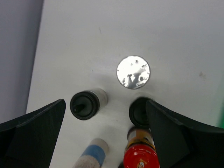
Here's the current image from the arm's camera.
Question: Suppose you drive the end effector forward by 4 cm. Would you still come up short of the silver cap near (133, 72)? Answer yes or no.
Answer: Yes.

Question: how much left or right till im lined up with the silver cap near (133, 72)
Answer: Right by 43 mm.

